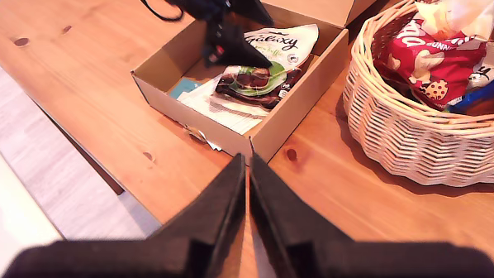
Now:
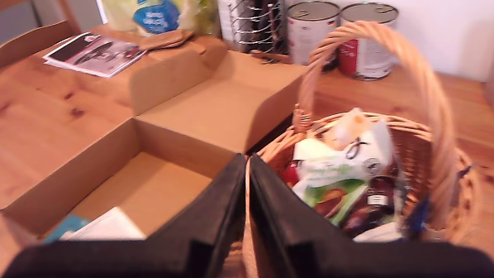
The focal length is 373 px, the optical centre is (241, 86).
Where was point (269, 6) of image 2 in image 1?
out of view
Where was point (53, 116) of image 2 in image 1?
out of view
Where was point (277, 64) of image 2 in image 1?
out of view
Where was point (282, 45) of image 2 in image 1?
out of view
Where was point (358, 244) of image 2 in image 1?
on the gripper
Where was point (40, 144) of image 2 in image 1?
[144, 17]
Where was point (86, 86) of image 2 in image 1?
out of view
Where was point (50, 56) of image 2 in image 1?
out of view
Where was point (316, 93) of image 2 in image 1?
out of view
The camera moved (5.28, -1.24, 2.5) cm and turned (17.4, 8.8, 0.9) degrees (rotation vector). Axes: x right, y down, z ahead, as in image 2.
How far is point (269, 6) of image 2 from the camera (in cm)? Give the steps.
In image 1: out of view, so can't triangulate
Estimated depth: about 71.4 cm
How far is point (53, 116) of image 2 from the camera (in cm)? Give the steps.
In image 1: out of view, so can't triangulate
Estimated depth: about 67.3 cm
